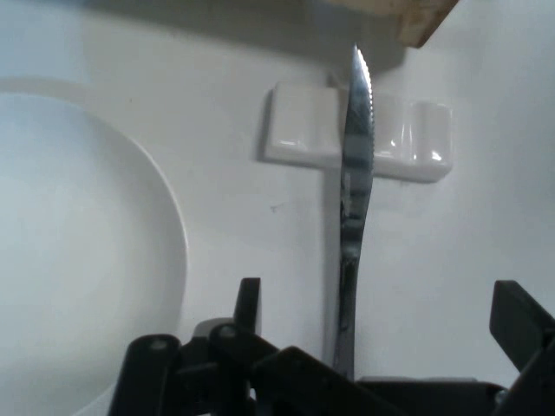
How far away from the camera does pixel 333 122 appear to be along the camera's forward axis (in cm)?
28.8

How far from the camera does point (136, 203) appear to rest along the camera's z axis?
0.907 ft

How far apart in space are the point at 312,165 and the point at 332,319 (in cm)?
8.6

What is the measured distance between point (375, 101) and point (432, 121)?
33mm

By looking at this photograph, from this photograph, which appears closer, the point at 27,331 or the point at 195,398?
the point at 195,398

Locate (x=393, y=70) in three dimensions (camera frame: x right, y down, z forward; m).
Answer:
(0.069, -0.082, 0.314)

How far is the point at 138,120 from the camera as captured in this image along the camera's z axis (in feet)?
0.969

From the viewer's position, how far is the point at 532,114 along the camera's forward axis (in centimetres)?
31.5

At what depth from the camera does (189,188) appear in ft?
0.953

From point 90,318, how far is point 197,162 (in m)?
0.099

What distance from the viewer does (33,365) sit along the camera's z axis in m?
0.256

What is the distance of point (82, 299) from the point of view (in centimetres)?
26.8

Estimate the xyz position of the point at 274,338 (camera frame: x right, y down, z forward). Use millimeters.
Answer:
(-2, 69, 277)

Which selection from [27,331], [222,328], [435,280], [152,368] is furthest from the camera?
[435,280]

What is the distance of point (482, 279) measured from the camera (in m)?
0.293

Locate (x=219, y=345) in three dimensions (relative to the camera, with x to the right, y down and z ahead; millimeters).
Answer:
(-14, 33, 124)

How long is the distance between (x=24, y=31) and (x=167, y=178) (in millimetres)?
118

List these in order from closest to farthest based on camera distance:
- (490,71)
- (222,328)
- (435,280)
(222,328) < (435,280) < (490,71)

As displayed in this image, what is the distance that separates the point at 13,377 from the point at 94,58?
174mm

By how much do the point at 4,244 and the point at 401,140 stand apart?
21.5cm

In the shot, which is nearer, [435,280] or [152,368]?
[152,368]

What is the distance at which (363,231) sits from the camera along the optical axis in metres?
0.293

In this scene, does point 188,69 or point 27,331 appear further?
point 188,69
